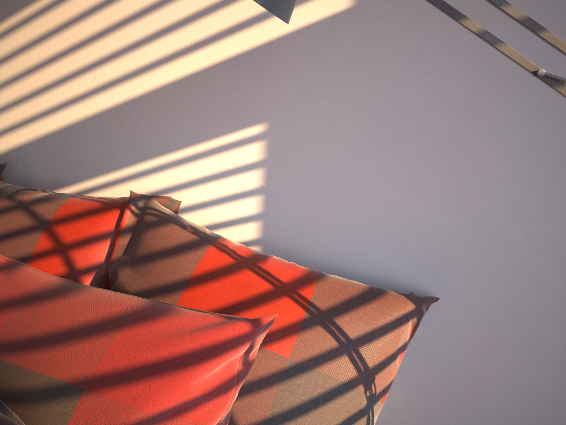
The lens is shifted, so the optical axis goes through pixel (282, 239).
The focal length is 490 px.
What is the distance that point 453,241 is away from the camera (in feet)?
3.66

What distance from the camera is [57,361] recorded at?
835 millimetres

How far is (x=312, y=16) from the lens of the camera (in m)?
1.11

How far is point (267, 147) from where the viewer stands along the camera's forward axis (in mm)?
1243

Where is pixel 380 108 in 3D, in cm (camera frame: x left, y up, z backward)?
(-22, 30, -110)

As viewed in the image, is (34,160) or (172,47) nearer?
(172,47)

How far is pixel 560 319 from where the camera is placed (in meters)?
1.06

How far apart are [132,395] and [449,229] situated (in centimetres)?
75

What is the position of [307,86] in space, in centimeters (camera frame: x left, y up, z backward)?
(-6, 36, -116)

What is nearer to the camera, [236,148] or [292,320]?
[292,320]

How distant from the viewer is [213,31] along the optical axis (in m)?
1.22

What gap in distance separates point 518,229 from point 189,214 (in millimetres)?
849

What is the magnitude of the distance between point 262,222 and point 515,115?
0.64 metres

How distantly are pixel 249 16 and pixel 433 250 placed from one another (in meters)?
0.71

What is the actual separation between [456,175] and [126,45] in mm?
934

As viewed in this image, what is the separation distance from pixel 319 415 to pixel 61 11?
1.30 m

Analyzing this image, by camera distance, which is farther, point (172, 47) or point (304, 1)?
point (172, 47)

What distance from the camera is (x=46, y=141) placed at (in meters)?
1.55

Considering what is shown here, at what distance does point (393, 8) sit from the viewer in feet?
3.41

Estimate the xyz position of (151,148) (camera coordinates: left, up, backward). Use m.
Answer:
(0.37, 0.26, -1.39)

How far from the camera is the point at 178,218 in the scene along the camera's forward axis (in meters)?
1.19

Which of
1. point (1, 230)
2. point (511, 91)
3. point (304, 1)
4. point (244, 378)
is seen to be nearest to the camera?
point (244, 378)

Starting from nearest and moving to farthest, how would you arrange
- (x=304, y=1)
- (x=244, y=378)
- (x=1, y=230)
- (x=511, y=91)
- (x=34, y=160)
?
(x=244, y=378) < (x=511, y=91) < (x=304, y=1) < (x=1, y=230) < (x=34, y=160)
